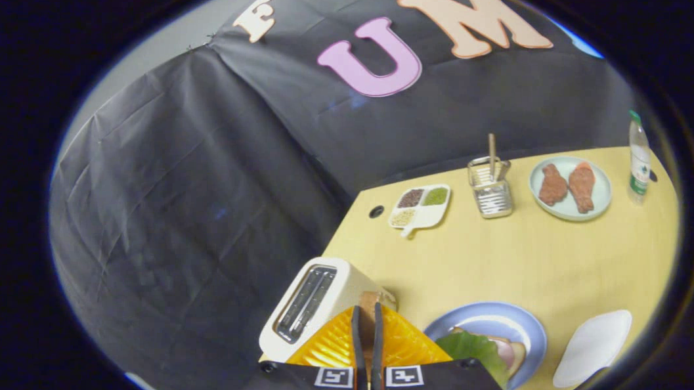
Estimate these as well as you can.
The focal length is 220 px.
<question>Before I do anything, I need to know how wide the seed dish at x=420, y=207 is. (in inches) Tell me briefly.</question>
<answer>The seed dish at x=420, y=207 has a width of 7.1 in.</answer>
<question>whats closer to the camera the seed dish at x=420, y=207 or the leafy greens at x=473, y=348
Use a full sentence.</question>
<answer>Looking at the seed dish at x=420, y=207 and the leafy greens at x=473, y=348, what sits nearer the lens is the leafy greens.</answer>
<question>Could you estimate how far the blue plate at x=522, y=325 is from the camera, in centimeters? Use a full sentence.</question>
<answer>The camera sees the blue plate at x=522, y=325 at a depth of 21.9 cm.</answer>
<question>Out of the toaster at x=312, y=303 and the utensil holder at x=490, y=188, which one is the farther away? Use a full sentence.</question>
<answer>Between the toaster at x=312, y=303 and the utensil holder at x=490, y=188, the object deeper in the scene is the utensil holder.</answer>
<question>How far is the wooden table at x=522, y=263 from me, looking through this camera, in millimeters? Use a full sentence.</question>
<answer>The distance from the camera to the wooden table at x=522, y=263 is 308 mm.</answer>
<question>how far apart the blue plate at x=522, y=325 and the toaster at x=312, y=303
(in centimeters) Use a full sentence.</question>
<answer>Measured in 3D, the distance from the blue plate at x=522, y=325 to the toaster at x=312, y=303 is 31.3 cm.</answer>
